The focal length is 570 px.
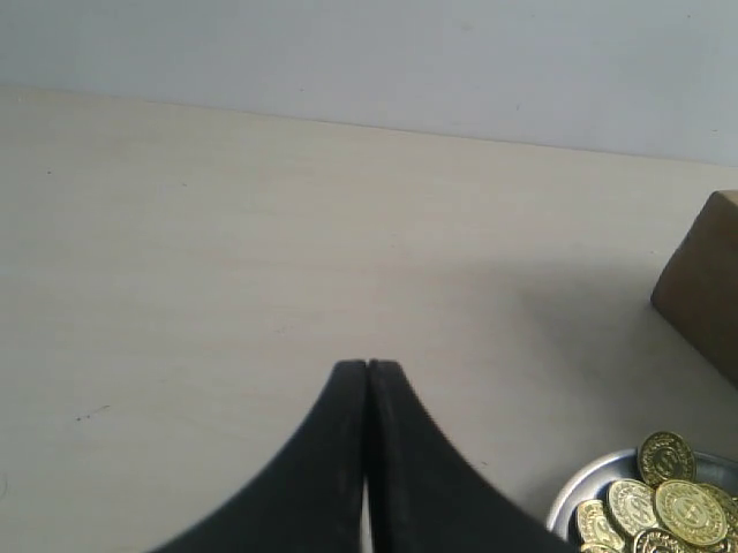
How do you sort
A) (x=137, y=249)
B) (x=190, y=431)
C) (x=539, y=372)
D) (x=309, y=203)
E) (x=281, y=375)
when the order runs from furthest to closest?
(x=309, y=203) → (x=137, y=249) → (x=539, y=372) → (x=281, y=375) → (x=190, y=431)

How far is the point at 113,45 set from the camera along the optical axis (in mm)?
591

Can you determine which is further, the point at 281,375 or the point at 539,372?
the point at 539,372

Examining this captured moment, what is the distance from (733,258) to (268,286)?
0.311 meters

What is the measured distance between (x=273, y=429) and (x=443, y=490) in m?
0.253

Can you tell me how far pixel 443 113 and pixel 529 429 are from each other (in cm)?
40.9

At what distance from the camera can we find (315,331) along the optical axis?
14.65 inches

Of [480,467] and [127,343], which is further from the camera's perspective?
[127,343]

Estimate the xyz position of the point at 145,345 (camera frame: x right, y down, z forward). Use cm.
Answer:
(-13.3, 5.7, 34.4)

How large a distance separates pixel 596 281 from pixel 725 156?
364mm

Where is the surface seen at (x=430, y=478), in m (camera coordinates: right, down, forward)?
(0.008, 0.030, 0.074)

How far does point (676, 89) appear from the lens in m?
0.636

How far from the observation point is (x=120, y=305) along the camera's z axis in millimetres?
368

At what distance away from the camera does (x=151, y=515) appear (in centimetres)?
26.3

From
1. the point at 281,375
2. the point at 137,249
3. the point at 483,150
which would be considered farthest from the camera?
the point at 483,150

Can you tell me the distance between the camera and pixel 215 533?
0.060 m

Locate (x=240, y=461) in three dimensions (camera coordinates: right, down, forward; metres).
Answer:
(-0.064, 0.107, 0.290)

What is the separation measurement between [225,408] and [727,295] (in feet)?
1.077

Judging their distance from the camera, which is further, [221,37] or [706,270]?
[221,37]

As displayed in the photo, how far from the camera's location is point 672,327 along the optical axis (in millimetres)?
425

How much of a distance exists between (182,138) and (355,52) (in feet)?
0.656

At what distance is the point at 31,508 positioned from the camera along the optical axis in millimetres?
258

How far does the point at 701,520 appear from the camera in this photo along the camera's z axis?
0.926ft
